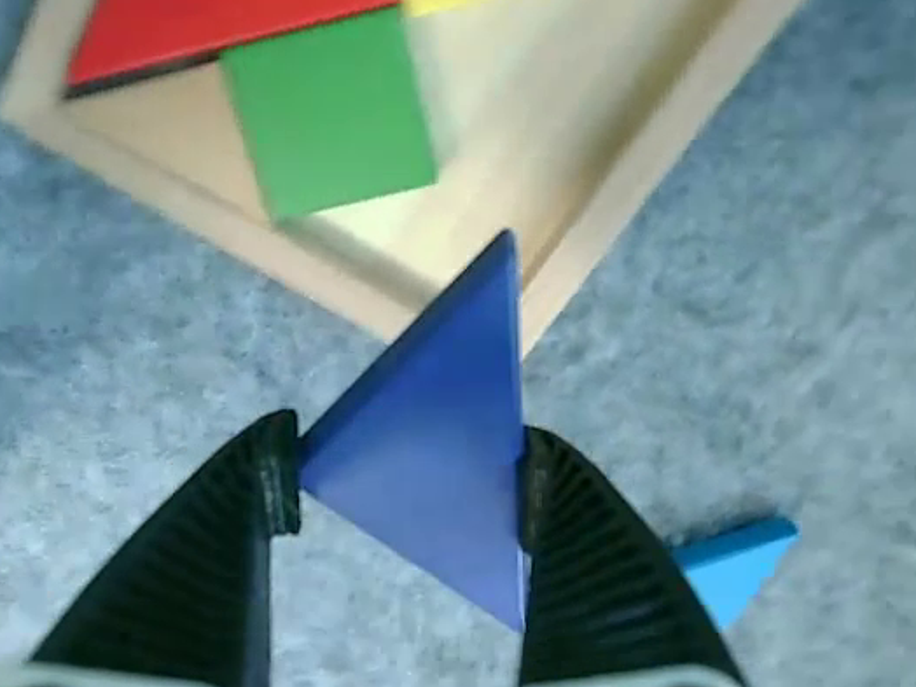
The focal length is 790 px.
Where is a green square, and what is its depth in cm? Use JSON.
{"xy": [327, 105], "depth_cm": 15.5}
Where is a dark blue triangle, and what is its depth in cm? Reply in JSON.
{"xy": [413, 455], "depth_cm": 11.5}
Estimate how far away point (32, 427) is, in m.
0.195
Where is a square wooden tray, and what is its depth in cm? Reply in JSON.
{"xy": [569, 91], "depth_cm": 16.0}
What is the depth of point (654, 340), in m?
0.184
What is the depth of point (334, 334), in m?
0.185
